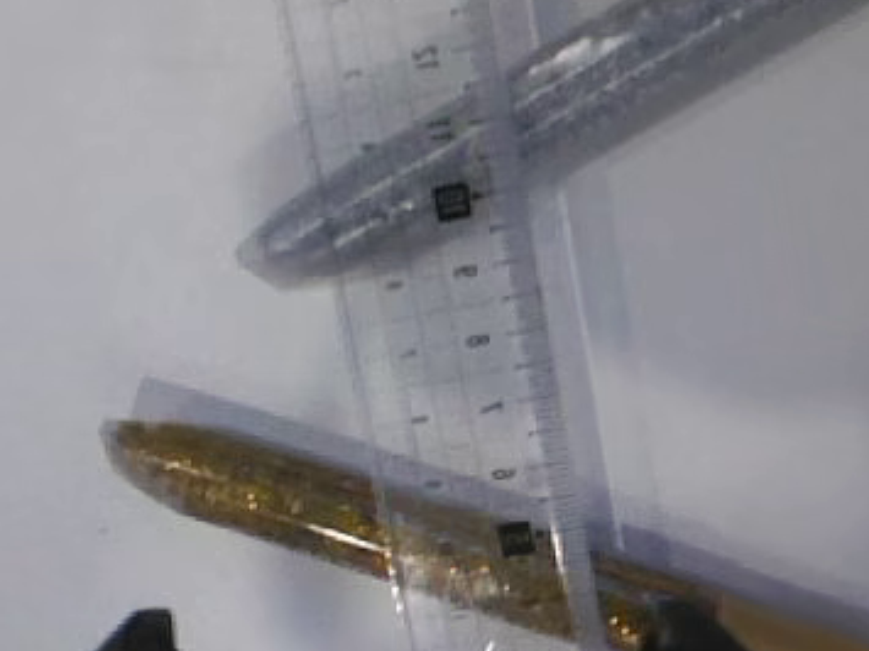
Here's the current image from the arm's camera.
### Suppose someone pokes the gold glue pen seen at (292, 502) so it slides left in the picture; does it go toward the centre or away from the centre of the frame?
away from the centre

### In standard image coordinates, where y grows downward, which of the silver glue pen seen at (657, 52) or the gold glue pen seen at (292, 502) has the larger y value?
the gold glue pen

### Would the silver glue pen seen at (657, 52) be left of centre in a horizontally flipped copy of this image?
yes

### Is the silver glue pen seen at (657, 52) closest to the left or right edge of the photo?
right

